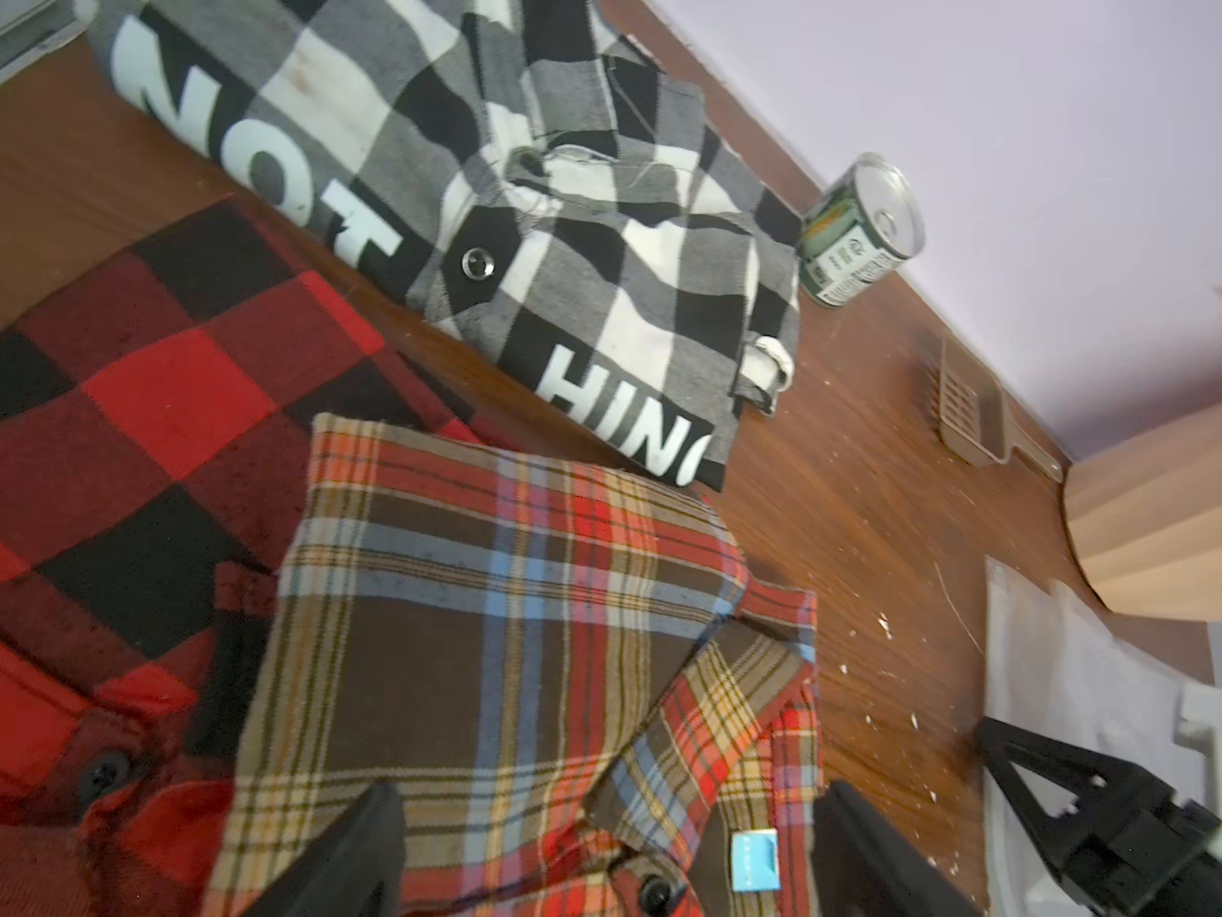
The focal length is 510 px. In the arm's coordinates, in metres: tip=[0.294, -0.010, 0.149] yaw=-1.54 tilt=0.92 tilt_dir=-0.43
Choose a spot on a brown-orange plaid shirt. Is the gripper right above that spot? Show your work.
Brown-orange plaid shirt: at (535, 651)
Going straight down, the gripper lands at: (478, 720)
Gap right in the picture ≈ 0.019 m
Gap up in the picture ≈ 0.019 m
Picture right, in the arm's axes = (cos(yaw), sin(yaw)) = (cos(-1.54), sin(-1.54)) = (0.031, -1.000)
Picture up, in the arm's axes = (-sin(yaw), cos(yaw)) = (1.000, 0.031)
Move = gap right * picture right + gap up * picture up = 0.019 * (0.031, -1.000) + 0.019 * (1.000, 0.031) = (0.020, -0.018) m
Target = tip + move = (0.294, -0.010) + (0.020, -0.018) = (0.314, -0.028) m
Distance to move = sqrt(0.020^2 + (-0.018)^2) = 0.027 m
Lined up (within 0.02 m)? 0.027 >= 0.02, so no
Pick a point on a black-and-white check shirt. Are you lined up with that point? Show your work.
Black-and-white check shirt: at (494, 157)
Going straight down, the gripper lands at: (478, 720)
Gap right in the picture ≈ -0.005 m (measured in the arm's xy plane; from this camera angle, the point appears right of the landing spot)
Gap up in the picture ≈ 0.225 m
Picture right, in the arm's axes = (cos(yaw), sin(yaw)) = (cos(-1.54), sin(-1.54)) = (0.031, -1.000)
Picture up, in the arm's axes = (-sin(yaw), cos(yaw)) = (1.000, 0.031)
Move = gap right * picture right + gap up * picture up = -0.005 * (0.031, -1.000) + 0.225 * (1.000, 0.031) = (0.225, 0.012) m
Target = tip + move = (0.294, -0.010) + (0.225, 0.012) = (0.519, 0.002) m
Distance to move = sqrt(0.225^2 + 0.012^2) = 0.225 m
Lined up (within 0.02 m)? 0.225 >= 0.02, so no
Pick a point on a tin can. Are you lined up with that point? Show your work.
Tin can: at (861, 227)
Going straight down, the gripper lands at: (478, 720)
Gap right in the picture ≈ 0.226 m
Gap up in the picture ≈ 0.265 m
Picture right, in the arm's axes = (cos(yaw), sin(yaw)) = (cos(-1.54), sin(-1.54)) = (0.031, -1.000)
Picture up, in the arm's axes = (-sin(yaw), cos(yaw)) = (1.000, 0.031)
Move = gap right * picture right + gap up * picture up = 0.226 * (0.031, -1.000) + 0.265 * (1.000, 0.031) = (0.272, -0.218) m
Target = tip + move = (0.294, -0.010) + (0.272, -0.218) = (0.566, -0.228) m
Distance to move = sqrt(0.272^2 + (-0.218)^2) = 0.349 m
Lined up (within 0.02 m)? 0.349 >= 0.02, so no
